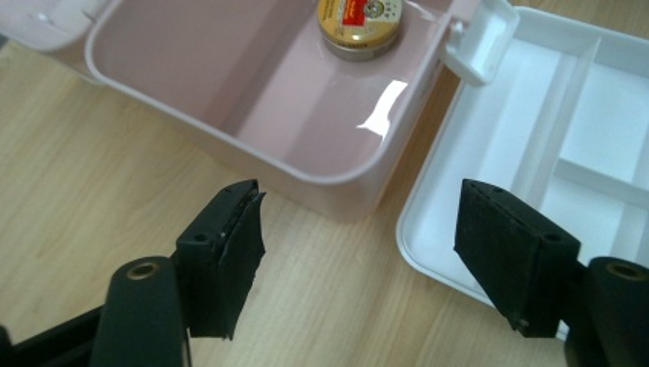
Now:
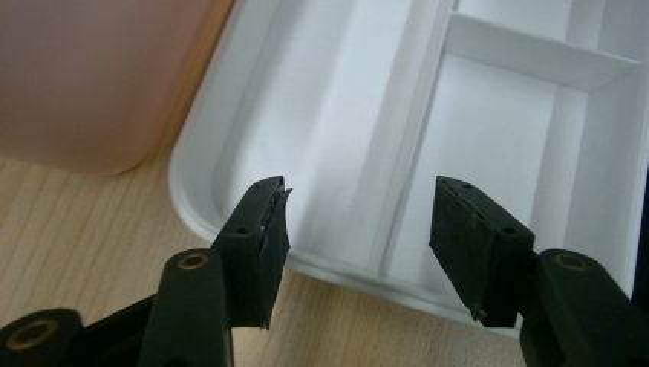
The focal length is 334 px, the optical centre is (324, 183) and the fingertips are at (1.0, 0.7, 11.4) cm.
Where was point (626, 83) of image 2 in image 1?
out of view
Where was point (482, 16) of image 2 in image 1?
[578, 161]
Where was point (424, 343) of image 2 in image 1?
[524, 348]
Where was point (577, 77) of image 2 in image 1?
[641, 201]
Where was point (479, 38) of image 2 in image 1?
[576, 173]
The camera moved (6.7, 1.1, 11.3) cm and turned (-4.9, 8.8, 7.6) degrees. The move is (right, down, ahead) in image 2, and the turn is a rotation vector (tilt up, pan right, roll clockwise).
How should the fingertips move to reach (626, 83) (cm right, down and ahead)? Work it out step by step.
In image 1: out of view, so can't triangulate
Estimated depth ≈ 14.1 cm
Right of the camera ≈ 12.9 cm
Down from the camera ≈ -4.3 cm
Offset = (right, down, depth) - fingertips = (12.9, -4.3, 14.1) - (1.0, 0.7, 11.4) = (11.9, -5.0, 2.7) cm
If I closed now, would that point be between the fingertips? no
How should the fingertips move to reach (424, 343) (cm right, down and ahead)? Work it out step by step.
In image 1: (524, 348)
Lens distortion: small
Without the rotation = (524, 348) rotated by (4.9, -8.8, -7.6) degrees = (470, 282)
Disparity in y = 282 - 343 = -61 px
Pixels from centre = 282 - 183 = 99 px
Depth = (focal length · move down - pixels from centre · move ahead) / disparity = (334 · 1.1 - 99 · 11.3) / (-61) = (367.4 - 1118.7) / (-61) = -751.3 / (-61) = 12.3 cm
Right of the camera = (x - centre x) · depth / focal length = (424 - 324) · 12.3 / 334 = 3.7 cm
Down from the camera = (y - centre y) · depth / focal length = (343 - 183) · 12.3 / 334 = 5.9 cm
Offset = (right, down, depth) - fingertips = (3.7, 5.9, 12.3) - (1.0, 0.7, 11.4) = (2.7, 5.2, 0.9) cm
If I closed now, would that point be between the fingertips? no
